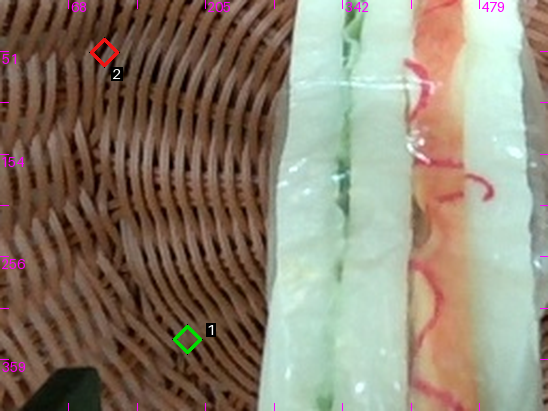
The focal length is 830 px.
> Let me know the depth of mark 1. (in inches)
10.6 inches.
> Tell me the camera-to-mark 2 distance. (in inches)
9.8 inches.
